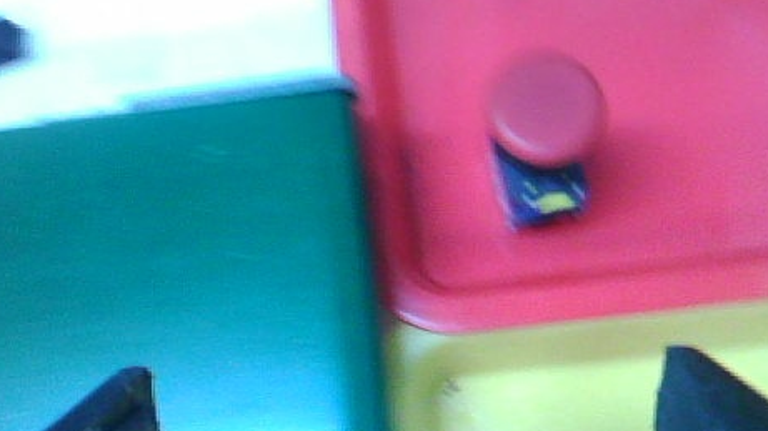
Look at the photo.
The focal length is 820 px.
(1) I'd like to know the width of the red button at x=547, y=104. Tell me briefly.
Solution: 1.5 inches, roughly.
